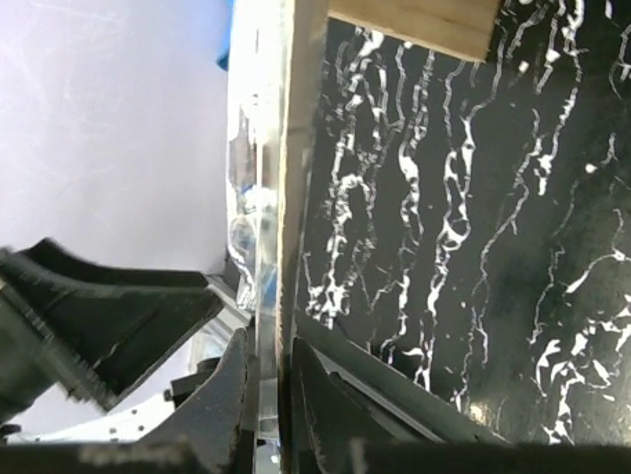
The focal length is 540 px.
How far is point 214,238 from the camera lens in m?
0.814

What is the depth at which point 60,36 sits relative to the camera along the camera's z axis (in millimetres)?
633

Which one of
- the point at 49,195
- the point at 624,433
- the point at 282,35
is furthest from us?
the point at 49,195

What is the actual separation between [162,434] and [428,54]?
17.45 inches

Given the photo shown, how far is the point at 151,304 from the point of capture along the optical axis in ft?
0.933

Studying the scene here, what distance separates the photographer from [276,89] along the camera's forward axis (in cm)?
9.2

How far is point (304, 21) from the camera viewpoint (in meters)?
0.086

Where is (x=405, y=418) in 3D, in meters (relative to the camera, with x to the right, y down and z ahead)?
(0.080, 0.162, 0.479)

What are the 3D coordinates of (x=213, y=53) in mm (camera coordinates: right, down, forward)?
(-139, -247, 740)

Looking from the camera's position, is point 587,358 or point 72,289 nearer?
point 72,289

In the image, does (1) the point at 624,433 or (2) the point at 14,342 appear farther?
(1) the point at 624,433

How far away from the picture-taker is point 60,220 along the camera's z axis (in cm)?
68.3

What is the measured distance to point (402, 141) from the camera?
48.4 cm

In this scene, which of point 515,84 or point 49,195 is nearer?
point 515,84

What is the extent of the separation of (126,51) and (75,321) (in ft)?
1.651

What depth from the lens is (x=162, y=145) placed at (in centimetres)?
73.4

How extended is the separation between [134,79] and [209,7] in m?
0.138

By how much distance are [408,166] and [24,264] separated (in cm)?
32.1

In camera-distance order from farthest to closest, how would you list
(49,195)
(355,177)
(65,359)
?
1. (49,195)
2. (355,177)
3. (65,359)

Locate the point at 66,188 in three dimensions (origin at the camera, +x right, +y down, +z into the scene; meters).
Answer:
(-0.319, -0.062, 0.678)

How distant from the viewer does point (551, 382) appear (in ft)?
1.188

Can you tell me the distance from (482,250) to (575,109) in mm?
113

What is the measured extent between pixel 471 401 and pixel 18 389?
0.315m
